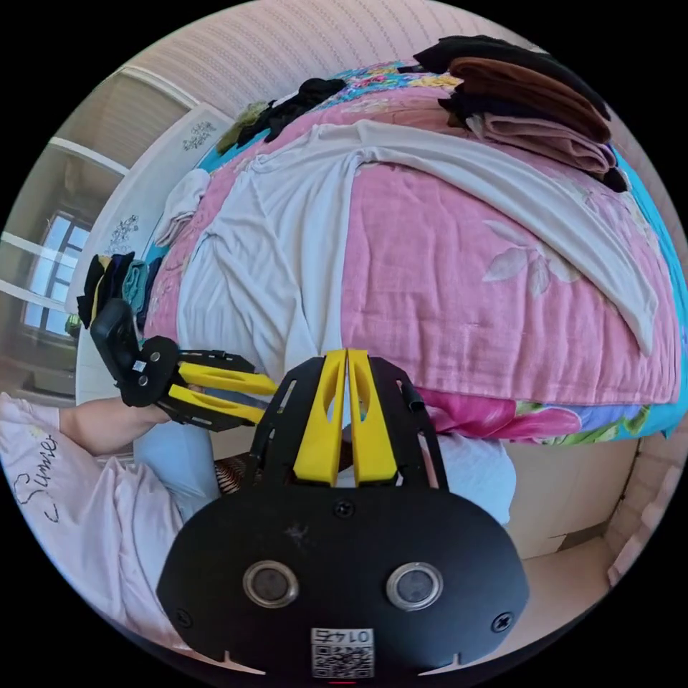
Query: The surface at x=228, y=272 is it farther from camera than the surface at x=282, y=302? Reply YES or NO.
Result: YES
Query: Which one is deeper in the image, the surface at x=208, y=290 or the surface at x=403, y=174? Tell me briefly.
Result: It would be the surface at x=208, y=290.
Query: Given the surface at x=370, y=274 and the surface at x=310, y=434, return the one farther from the camera. Tell me briefly.
Result: That would be the surface at x=370, y=274.
Query: How far does the camera sit from the surface at x=449, y=517? [centimeters] Tell me briefly.
Result: 3.9 cm from the camera.
Query: The surface at x=282, y=302 to the surface at x=370, y=274, how far? [centimeters] Tell me briefly.
Result: Estimated: 12.9 cm.
